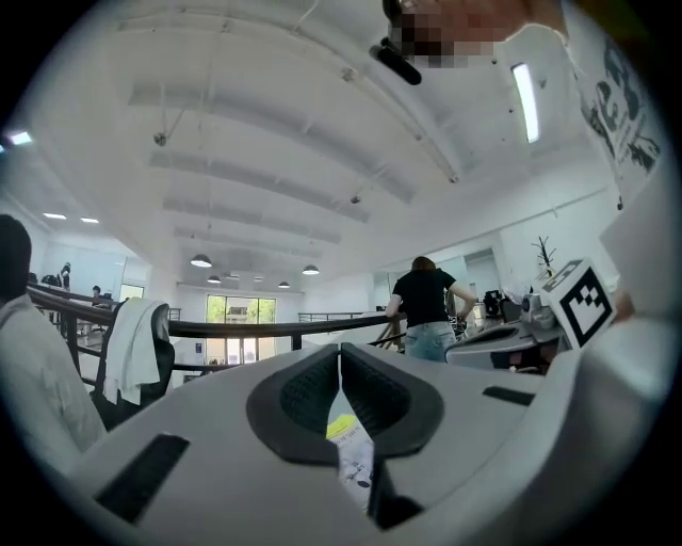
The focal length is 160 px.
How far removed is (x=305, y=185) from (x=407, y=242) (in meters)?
2.771

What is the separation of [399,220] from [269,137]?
3455 millimetres

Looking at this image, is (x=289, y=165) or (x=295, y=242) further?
(x=295, y=242)

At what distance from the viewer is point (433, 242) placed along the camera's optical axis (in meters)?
3.296

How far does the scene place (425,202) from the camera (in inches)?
135.88

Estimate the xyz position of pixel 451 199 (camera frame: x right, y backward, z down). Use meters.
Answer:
(2.456, -2.959, -1.526)

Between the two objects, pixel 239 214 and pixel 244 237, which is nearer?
pixel 239 214

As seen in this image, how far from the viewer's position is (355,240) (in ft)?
16.892

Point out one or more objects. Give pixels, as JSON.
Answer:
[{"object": "black shirt", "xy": [426, 303]}, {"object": "book", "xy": [351, 453]}]

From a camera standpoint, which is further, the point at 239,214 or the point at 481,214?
the point at 239,214

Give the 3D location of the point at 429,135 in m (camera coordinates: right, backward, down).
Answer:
(1.384, -1.845, -2.043)

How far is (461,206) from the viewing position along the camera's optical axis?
2.775 meters

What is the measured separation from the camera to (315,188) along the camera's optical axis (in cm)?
336.1

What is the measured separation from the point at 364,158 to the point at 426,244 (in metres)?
2.282

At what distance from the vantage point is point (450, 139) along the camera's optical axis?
1.862 metres

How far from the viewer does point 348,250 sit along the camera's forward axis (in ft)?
17.470

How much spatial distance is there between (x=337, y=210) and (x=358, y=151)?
67.59 inches

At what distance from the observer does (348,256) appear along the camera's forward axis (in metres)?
5.293
